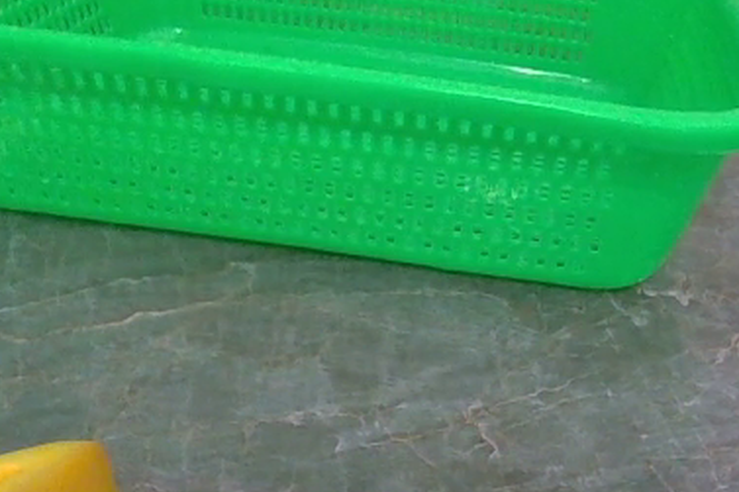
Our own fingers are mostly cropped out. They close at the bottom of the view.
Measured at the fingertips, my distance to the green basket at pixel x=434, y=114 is 152 mm.
